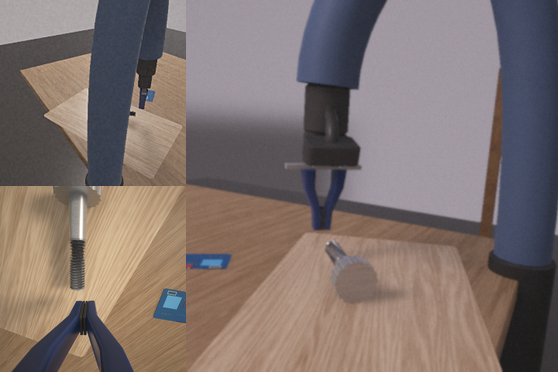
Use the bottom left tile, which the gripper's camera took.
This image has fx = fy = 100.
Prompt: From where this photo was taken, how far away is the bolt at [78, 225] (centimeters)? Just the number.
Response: 9.8

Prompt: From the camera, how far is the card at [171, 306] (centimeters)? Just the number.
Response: 15.6

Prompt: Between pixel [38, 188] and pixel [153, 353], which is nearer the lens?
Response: pixel [38, 188]

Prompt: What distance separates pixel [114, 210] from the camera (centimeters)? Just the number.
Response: 12.3

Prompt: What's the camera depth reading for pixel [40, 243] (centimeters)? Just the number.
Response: 13.5

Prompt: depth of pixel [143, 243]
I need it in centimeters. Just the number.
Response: 13.3

